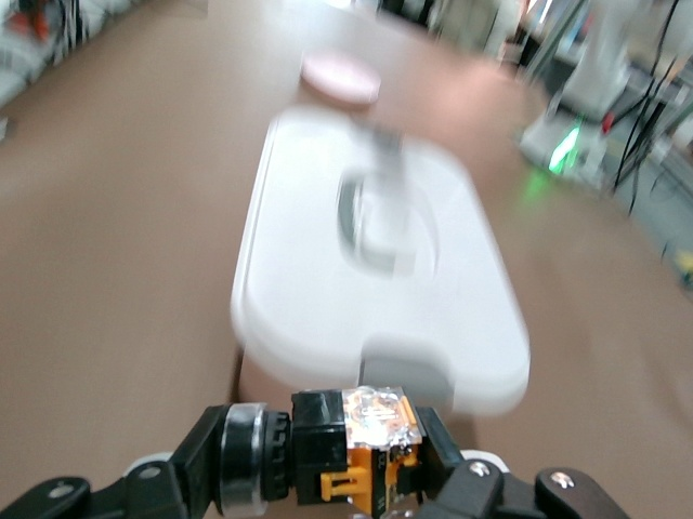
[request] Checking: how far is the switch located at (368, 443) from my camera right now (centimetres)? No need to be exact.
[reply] approx. 12 centimetres
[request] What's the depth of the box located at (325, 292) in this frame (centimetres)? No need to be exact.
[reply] approx. 31 centimetres
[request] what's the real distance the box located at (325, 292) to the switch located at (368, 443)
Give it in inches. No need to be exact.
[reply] approx. 8 inches
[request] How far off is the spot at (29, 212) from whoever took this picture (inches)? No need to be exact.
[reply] approx. 18 inches
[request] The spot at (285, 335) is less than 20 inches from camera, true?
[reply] yes
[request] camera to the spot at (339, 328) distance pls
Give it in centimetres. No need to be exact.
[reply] approx. 29 centimetres
